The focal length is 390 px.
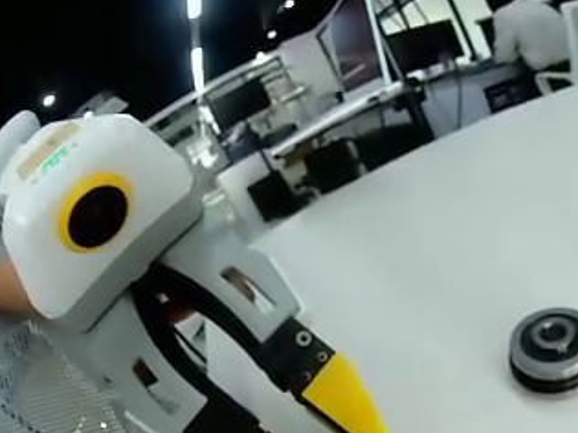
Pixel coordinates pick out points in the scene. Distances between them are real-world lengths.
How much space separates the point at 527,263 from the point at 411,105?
60.6 centimetres

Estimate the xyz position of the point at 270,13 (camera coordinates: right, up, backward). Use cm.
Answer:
(-7.3, 50.8, -87.8)

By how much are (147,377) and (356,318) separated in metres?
0.160

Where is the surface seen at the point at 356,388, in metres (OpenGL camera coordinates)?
(0.022, -0.059, -0.123)

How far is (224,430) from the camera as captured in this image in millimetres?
117

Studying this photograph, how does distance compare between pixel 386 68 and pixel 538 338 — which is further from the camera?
pixel 386 68

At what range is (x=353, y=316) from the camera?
26.1cm

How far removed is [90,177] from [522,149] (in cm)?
45.9

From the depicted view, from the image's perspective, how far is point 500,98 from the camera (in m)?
1.692

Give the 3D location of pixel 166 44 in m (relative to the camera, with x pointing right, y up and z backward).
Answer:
(-1.332, 1.814, -3.631)

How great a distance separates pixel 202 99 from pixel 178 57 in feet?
2.601

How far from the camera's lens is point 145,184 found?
0.433 ft

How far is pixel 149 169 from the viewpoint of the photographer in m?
0.132

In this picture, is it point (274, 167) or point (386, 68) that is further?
point (274, 167)

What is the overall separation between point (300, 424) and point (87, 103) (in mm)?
4261

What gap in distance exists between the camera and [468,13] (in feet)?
10.219

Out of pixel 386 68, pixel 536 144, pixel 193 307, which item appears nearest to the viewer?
pixel 193 307

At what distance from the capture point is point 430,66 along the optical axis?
2.230 metres

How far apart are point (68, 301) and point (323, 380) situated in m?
0.099

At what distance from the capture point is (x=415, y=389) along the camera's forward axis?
0.556 ft

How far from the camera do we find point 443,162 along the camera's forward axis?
0.500 metres

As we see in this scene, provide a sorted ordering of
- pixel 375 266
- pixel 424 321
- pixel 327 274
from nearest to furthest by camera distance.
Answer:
pixel 424 321, pixel 375 266, pixel 327 274

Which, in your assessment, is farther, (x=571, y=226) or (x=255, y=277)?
(x=571, y=226)
